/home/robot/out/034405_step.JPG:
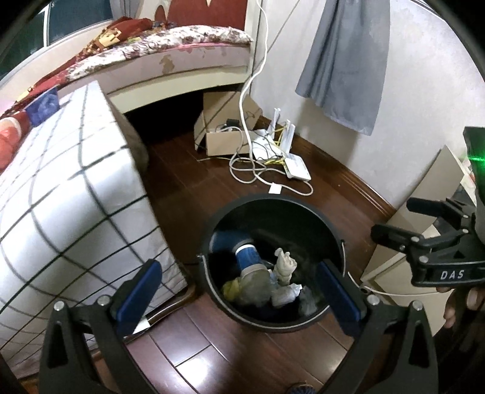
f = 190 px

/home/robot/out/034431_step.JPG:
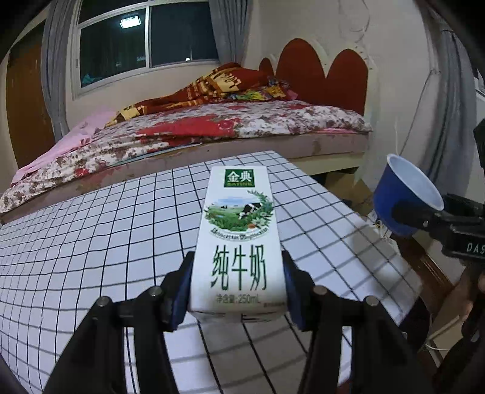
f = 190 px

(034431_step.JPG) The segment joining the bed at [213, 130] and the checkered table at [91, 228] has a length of 427 millimeters.
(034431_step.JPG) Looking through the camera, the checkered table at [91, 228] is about 293 millimeters away.
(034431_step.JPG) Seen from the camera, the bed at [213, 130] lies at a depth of 530 millimeters.
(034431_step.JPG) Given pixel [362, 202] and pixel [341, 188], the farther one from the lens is pixel [341, 188].
